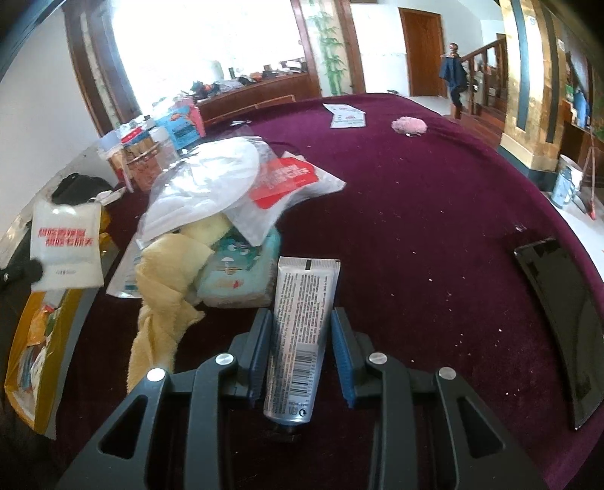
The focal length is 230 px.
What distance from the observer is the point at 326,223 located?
0.208 metres

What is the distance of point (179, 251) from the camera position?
14.7 centimetres

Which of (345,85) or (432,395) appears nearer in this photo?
(432,395)

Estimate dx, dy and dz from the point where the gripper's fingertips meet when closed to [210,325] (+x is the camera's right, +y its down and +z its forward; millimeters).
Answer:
(-67, 17, 27)

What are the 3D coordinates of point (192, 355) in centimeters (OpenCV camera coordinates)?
(-7.7, 7.2, 14.0)

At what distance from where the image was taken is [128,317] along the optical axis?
175mm

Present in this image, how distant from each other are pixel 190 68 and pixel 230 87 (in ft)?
1.412

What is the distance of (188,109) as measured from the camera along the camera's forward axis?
45.6 centimetres

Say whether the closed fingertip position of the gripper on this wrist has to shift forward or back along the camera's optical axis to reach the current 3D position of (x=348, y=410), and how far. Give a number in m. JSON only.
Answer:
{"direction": "back", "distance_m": 0.027}

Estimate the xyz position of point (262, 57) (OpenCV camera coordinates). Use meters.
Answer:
(-0.221, -1.117, 0.960)

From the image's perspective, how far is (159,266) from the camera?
5.39 inches

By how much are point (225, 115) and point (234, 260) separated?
1.226 metres

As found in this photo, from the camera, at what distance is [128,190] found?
437 millimetres

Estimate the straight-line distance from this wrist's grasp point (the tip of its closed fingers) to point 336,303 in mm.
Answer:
30

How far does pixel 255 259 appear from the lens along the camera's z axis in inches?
6.66

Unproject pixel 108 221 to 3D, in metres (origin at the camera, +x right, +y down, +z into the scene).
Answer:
(-0.399, -0.065, 0.357)

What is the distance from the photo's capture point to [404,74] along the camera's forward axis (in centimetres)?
306.6

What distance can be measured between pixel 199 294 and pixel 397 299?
5.37 inches

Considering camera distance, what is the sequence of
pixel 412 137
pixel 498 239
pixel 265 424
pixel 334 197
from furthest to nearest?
1. pixel 412 137
2. pixel 334 197
3. pixel 498 239
4. pixel 265 424

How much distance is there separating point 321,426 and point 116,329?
0.679 feet

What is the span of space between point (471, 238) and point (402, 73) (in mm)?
4783

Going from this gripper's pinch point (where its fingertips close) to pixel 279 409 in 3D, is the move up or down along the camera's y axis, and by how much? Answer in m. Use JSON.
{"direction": "down", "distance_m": 0.040}

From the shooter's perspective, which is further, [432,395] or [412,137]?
[412,137]

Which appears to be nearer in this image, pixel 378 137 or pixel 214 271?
pixel 214 271

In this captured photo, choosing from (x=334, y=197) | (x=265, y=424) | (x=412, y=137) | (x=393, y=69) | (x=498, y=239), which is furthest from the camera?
(x=393, y=69)

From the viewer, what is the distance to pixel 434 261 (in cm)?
15.5

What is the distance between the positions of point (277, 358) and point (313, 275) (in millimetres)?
50
